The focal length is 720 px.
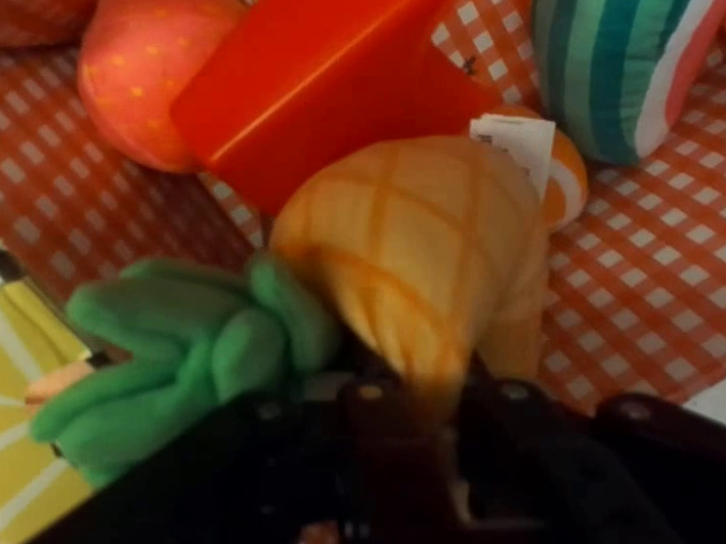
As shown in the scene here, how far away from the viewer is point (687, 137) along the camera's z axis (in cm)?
24.1

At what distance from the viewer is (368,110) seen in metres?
0.171

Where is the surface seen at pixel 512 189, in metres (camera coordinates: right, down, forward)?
(0.031, -0.018, 0.160)

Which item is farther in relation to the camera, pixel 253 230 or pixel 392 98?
pixel 253 230

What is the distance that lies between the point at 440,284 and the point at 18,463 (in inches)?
7.19

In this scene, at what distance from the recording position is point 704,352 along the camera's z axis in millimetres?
187

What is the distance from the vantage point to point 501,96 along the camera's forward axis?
251 millimetres

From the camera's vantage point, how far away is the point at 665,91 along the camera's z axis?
0.676 ft

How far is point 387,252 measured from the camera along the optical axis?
0.470ft

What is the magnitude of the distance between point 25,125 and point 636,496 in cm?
14.1

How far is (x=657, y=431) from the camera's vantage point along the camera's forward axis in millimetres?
121

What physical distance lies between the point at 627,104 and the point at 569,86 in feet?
0.053

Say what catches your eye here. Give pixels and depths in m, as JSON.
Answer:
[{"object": "pineapple", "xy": [416, 233], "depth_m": 0.145}, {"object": "striped watermelon toy", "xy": [630, 37], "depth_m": 0.192}, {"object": "red box", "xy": [327, 58], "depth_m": 0.157}, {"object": "strawberry-like toy", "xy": [151, 66], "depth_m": 0.172}]

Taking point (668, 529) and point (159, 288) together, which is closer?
point (668, 529)

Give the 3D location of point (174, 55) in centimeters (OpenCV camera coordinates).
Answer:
(-4.6, -5.4, 17.2)

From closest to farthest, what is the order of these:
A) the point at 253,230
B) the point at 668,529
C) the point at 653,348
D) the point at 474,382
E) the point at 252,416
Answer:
the point at 668,529 → the point at 252,416 → the point at 474,382 → the point at 653,348 → the point at 253,230

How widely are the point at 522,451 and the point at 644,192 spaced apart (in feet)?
0.488

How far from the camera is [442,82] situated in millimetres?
180
